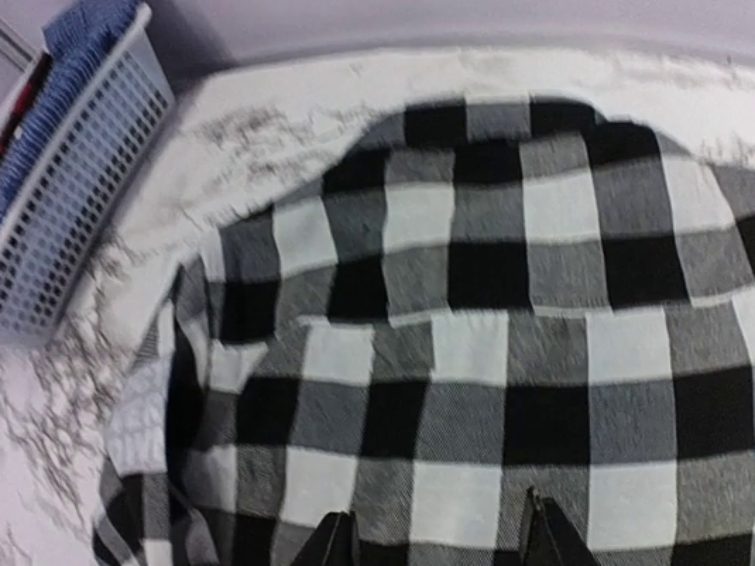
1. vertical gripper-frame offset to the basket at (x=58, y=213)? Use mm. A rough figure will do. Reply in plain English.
The gripper's vertical error to the basket at (x=58, y=213), expressed in its own frame, is 2 mm up.
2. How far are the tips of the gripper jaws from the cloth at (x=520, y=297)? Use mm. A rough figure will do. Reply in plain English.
Distance from the fingertips to the cloth at (x=520, y=297): 154 mm.
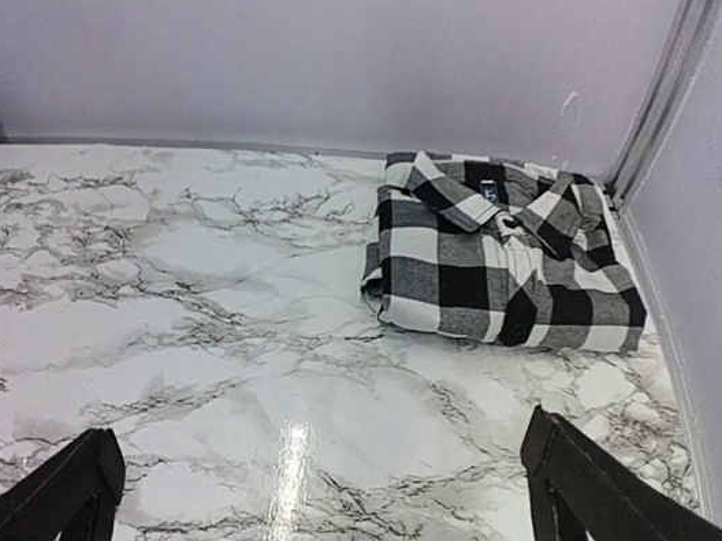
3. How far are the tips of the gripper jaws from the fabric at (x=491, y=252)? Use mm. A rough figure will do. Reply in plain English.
Distance from the fingertips to the fabric at (x=491, y=252): 289 mm.
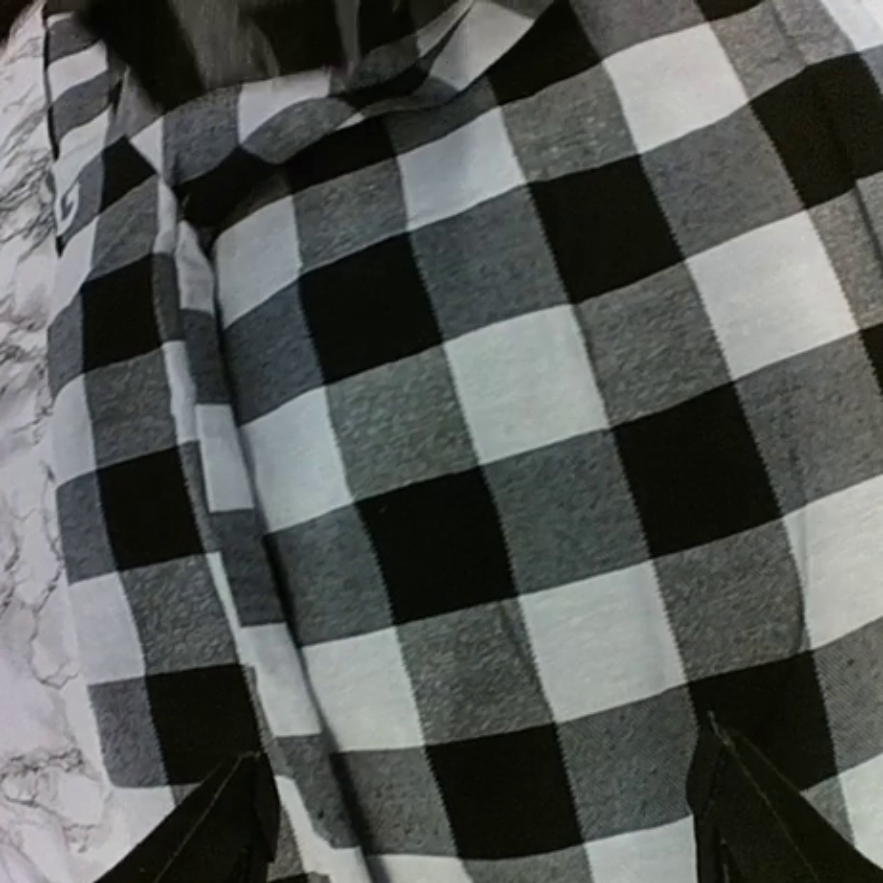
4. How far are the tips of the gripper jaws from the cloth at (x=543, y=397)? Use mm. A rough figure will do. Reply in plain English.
Distance from the fingertips to the cloth at (x=543, y=397): 120 mm.
